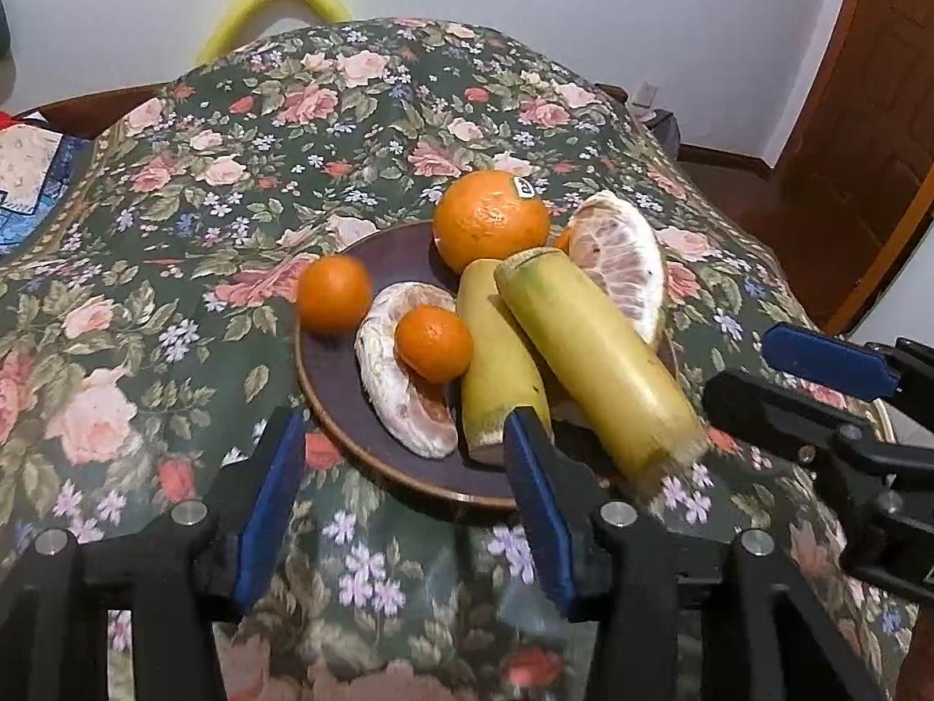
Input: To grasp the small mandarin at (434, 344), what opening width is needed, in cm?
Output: 3.4 centimetres
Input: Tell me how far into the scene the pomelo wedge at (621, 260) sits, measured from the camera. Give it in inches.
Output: 8.4 inches
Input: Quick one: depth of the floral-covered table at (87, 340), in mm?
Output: 209 millimetres
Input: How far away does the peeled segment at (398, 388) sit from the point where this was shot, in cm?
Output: 19.8 centimetres
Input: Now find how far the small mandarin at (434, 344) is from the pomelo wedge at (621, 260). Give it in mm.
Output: 98 millimetres
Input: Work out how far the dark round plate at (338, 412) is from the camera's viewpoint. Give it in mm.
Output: 198 millimetres
